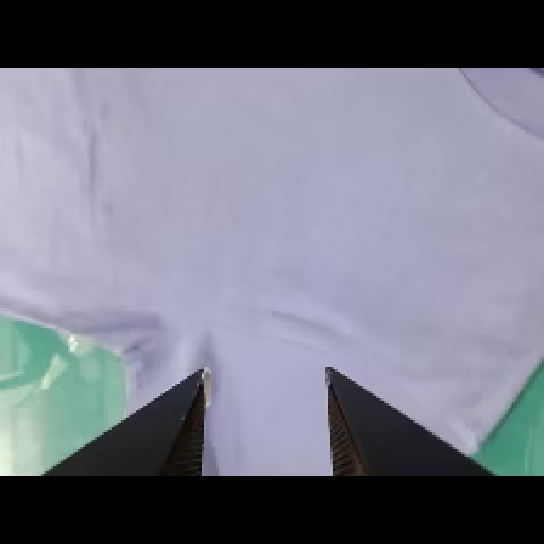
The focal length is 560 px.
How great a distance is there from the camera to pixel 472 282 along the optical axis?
0.967ft

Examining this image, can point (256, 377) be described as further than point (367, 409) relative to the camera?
Yes

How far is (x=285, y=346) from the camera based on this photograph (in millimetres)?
349

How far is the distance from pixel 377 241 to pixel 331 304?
46 millimetres

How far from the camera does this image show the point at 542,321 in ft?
0.938

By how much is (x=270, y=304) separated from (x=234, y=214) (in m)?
0.060

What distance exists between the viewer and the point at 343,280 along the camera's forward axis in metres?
0.325

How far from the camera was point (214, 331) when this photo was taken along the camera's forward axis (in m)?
0.369

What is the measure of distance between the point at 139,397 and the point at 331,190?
0.209 metres

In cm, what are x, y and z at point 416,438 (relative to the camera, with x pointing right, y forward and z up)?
(3.9, 12.0, -2.9)

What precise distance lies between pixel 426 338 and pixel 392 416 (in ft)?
0.633

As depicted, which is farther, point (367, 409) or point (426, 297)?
point (426, 297)

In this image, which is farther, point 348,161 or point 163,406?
point 348,161

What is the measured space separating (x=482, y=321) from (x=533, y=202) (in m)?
0.065

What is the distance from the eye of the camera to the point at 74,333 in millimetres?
431

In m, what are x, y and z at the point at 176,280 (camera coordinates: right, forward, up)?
(-0.041, 0.376, 0.015)

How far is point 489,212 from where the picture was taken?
285 mm

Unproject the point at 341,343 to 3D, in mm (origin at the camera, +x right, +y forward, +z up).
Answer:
(63, 335, -25)

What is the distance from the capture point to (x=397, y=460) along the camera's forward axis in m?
0.112

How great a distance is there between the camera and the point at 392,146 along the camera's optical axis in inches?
11.79
